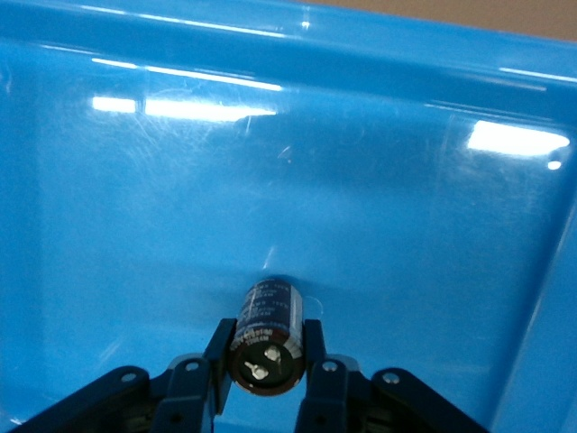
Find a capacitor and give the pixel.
(x=267, y=336)
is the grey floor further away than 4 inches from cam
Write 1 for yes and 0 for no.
I can't find the grey floor in this picture.
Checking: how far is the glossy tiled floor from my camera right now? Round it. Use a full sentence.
This image doesn't seem to have a glossy tiled floor in it.
